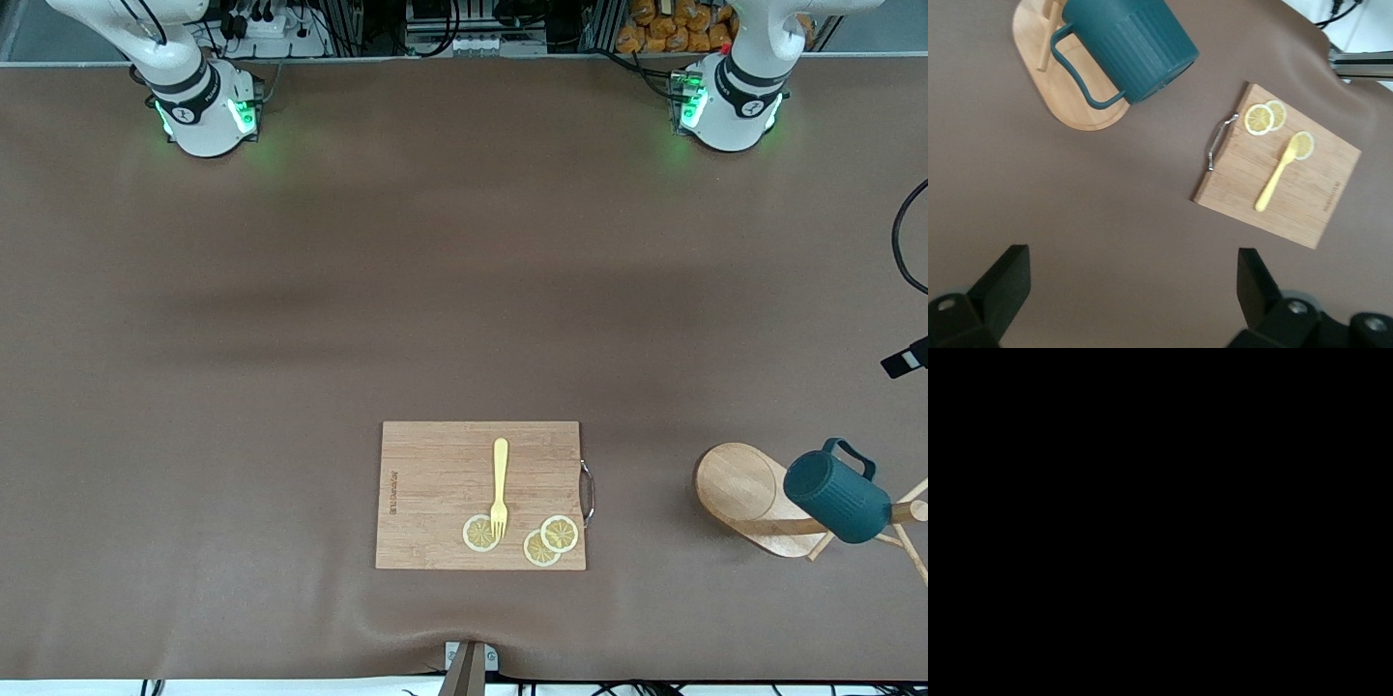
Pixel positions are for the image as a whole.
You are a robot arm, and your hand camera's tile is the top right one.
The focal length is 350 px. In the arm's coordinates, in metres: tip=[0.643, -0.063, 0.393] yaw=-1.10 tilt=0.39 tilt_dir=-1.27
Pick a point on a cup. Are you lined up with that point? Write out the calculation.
Cup: at (1132, 31)
Going straight down, the gripper lands at: (1049, 139)
Gap right in the image ≈ 0.042 m
Gap up in the image ≈ 0.123 m
Image right, in the arm's axes = (cos(yaw), sin(yaw)) = (cos(-1.10), sin(-1.10)) = (0.454, -0.891)
Image up, in the arm's axes = (-sin(yaw), cos(yaw)) = (0.891, 0.454)
Move = gap right × image right + gap up × image up = 0.042 × (0.454, -0.891) + 0.123 × (0.891, 0.454) = (0.129, 0.018) m
Target = tip + move = (0.643, -0.063) + (0.129, 0.018) = (0.772, -0.045) m
Length of the move = √(0.129² + 0.018²) = 0.130 m
Lined up (within 0.02 m)? 0.130 ≥ 0.02, so no
